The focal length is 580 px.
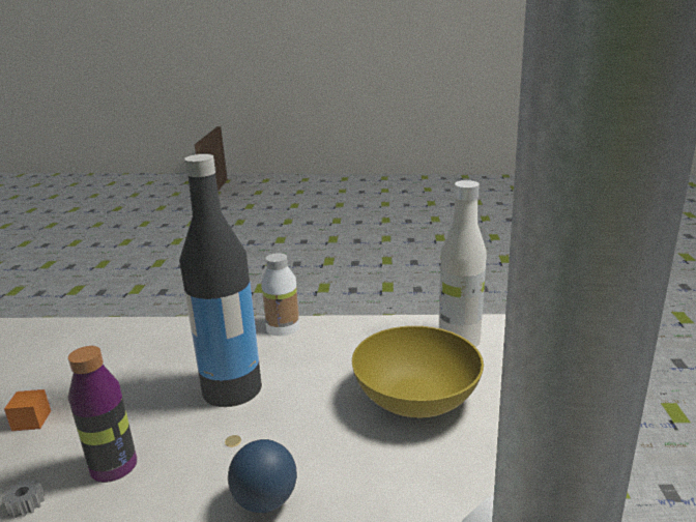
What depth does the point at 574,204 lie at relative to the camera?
23.1 centimetres

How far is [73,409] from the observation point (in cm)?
57.1

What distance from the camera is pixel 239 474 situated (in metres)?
0.533

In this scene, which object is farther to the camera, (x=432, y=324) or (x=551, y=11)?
(x=432, y=324)

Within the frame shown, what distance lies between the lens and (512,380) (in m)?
0.289

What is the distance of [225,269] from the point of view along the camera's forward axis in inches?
25.15

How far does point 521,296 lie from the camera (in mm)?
267

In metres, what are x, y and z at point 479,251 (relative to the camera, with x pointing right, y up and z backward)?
(0.170, 0.013, -0.750)

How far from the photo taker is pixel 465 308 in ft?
2.544

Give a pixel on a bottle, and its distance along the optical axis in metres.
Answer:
(463, 268), 0.752 metres

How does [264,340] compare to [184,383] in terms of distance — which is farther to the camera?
[264,340]

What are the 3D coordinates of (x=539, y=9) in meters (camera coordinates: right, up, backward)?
(0.072, 0.095, -0.218)

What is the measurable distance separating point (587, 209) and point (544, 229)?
0.068 ft

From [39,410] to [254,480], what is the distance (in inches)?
12.66

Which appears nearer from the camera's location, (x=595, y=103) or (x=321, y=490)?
(x=595, y=103)

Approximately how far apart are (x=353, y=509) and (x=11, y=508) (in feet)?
1.084

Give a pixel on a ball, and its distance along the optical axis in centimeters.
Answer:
[262, 475], 52.9 centimeters

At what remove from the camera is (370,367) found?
732 millimetres

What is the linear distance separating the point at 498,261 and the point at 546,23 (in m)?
2.517
